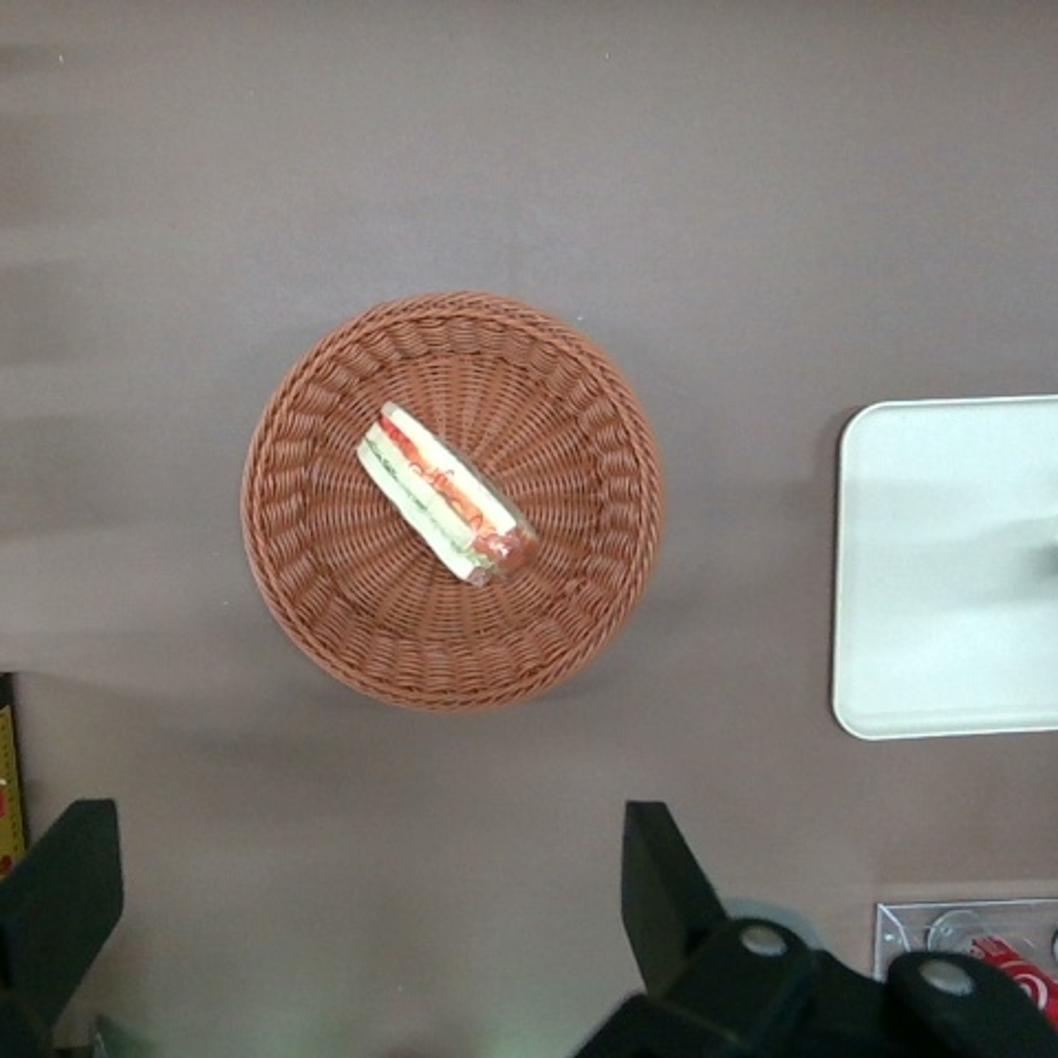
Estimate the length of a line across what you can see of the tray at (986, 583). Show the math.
Actual span ≈ 25.4 cm
Edges: (986, 400), (986, 732)
Apparent span = 732 - 400 = 332 px
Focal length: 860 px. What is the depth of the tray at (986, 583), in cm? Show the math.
Distance = focal length · actual span / apparent span = 860 · 25.4 / 332 = 65.8 cm
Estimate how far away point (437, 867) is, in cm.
66.6
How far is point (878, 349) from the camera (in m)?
0.610
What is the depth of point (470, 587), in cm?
61.9
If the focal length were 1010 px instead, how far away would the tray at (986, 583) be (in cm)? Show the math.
Distance = focal length · actual span / apparent span = 1010 · 25.4 / 332 = 77.3 cm
